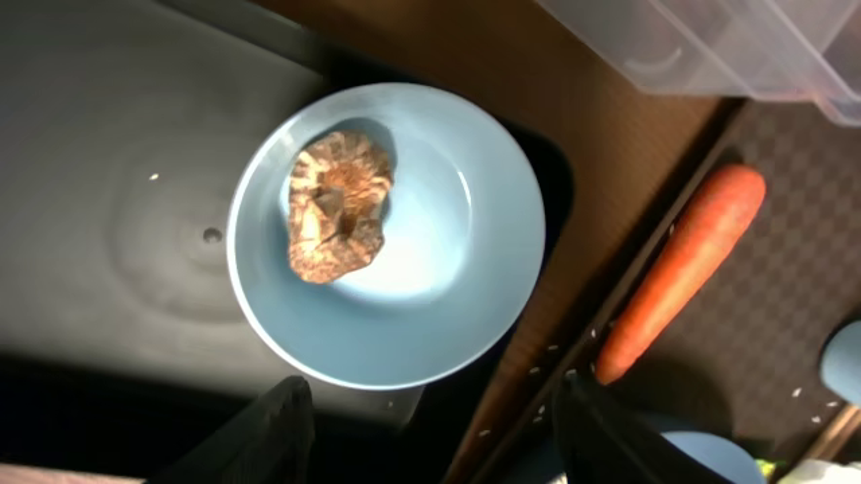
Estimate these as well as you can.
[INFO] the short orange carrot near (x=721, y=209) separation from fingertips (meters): 0.20
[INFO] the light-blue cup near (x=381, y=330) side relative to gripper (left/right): left
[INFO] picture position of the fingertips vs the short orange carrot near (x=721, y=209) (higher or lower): lower
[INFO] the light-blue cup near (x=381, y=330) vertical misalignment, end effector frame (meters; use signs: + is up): -0.05
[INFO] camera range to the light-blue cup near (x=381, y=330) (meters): 0.20
